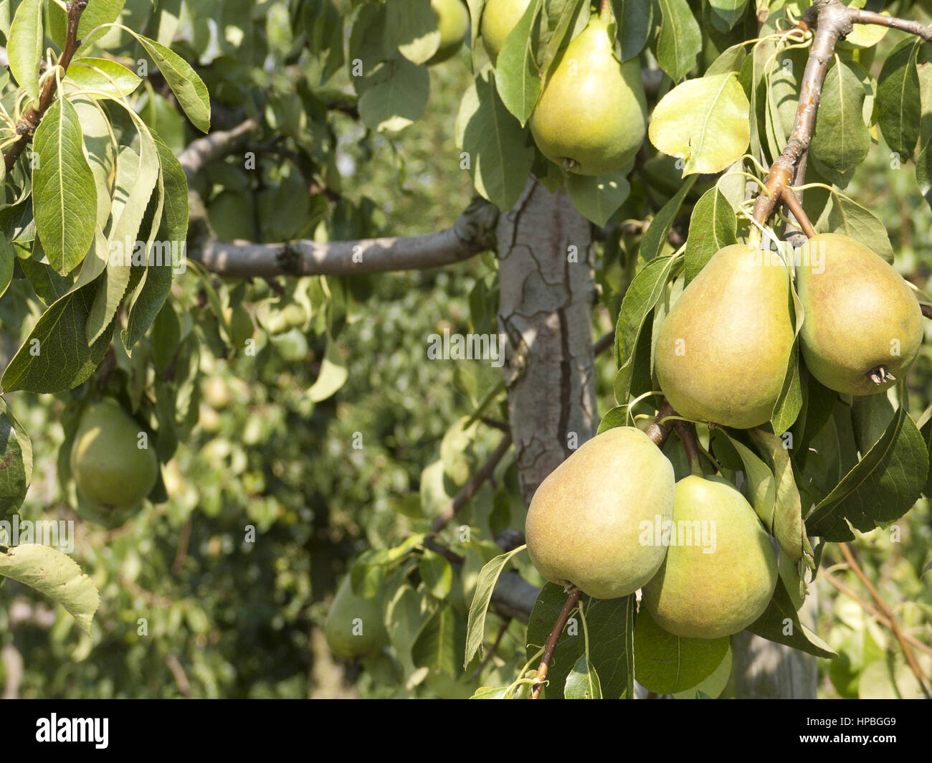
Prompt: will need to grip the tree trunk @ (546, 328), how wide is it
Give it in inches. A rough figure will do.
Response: 3 inches

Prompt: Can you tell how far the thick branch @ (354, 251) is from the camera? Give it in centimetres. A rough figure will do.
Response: 116 centimetres

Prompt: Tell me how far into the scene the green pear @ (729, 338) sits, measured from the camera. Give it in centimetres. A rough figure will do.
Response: 65 centimetres

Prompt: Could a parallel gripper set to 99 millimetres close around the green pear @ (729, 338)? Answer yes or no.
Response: yes

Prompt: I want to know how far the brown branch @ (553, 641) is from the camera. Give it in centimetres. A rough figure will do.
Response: 67 centimetres

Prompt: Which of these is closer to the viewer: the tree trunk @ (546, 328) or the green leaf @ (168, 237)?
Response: the green leaf

